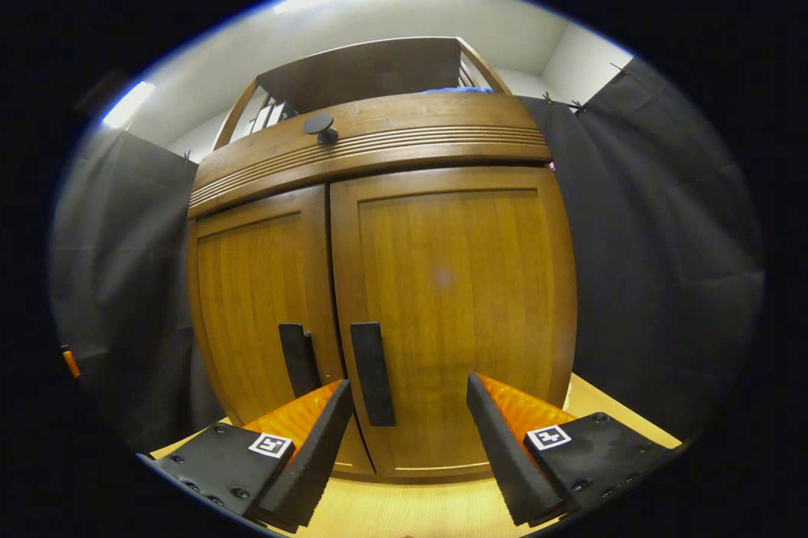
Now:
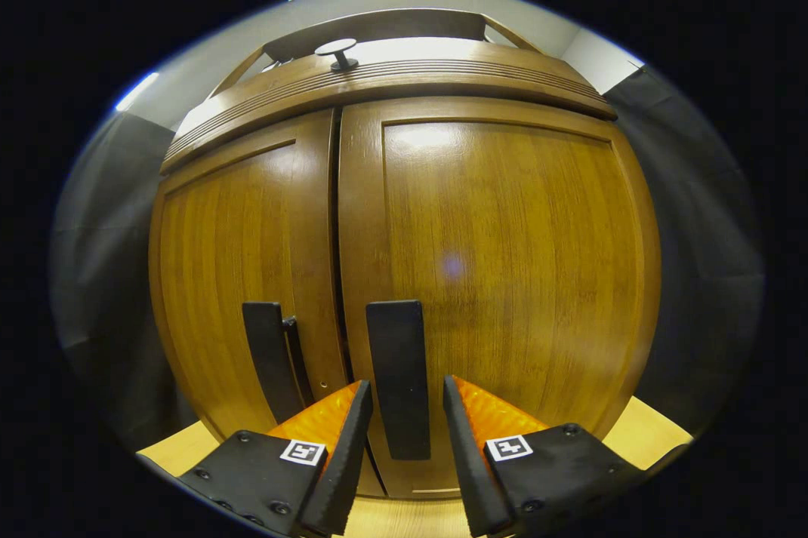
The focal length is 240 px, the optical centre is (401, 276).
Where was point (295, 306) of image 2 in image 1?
[310, 325]
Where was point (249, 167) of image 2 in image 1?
[270, 228]
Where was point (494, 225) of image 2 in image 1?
[429, 272]
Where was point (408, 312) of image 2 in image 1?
[373, 330]
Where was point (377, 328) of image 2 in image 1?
[357, 340]
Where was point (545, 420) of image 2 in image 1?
hidden
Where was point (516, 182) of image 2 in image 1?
[447, 241]
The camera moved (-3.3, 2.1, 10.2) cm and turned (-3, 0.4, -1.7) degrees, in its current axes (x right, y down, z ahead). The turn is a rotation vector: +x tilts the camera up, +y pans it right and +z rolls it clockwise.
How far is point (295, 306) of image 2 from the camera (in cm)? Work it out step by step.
Match in image 1: (310, 325)
Lens distortion: too large to triangulate
Estimated depth ≈ 16.6 cm
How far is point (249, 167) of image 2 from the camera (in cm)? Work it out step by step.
Match in image 1: (270, 228)
Lens distortion: too large to triangulate
Estimated depth ≈ 16.3 cm
